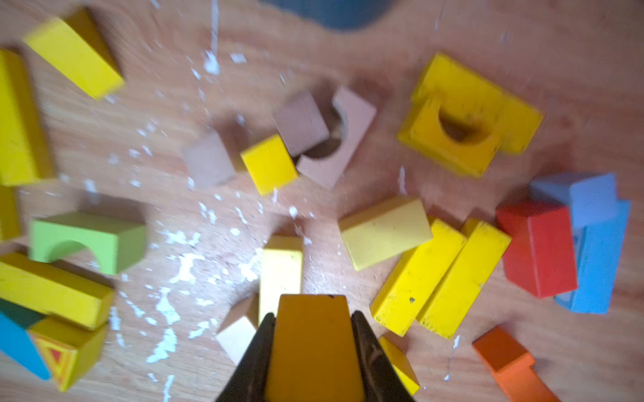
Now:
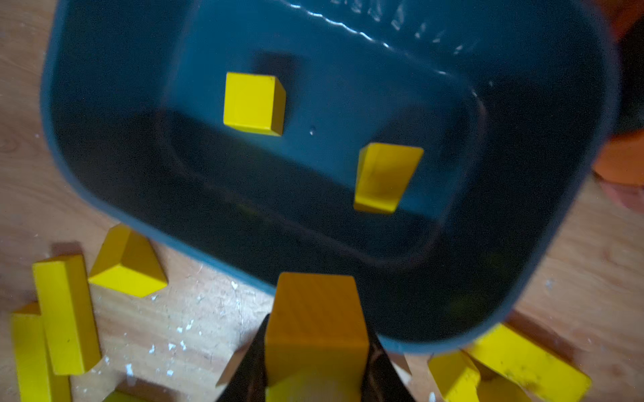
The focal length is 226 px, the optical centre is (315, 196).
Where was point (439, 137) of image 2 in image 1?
out of view
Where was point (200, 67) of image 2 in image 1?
out of view
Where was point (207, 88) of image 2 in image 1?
out of view
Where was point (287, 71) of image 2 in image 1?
out of view
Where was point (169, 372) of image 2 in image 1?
[132, 180]
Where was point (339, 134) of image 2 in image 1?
out of view
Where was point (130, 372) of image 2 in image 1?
[88, 187]
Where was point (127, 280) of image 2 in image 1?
[73, 52]
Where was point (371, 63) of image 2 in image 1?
out of view
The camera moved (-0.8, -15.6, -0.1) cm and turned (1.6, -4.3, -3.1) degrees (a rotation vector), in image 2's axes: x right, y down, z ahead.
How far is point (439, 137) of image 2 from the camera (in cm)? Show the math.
Same point in image 1: out of view, so can't triangulate
Estimated depth ≈ 15.4 cm
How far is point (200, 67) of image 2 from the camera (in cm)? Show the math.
Same point in image 1: out of view, so can't triangulate
Estimated depth ≈ 16.5 cm
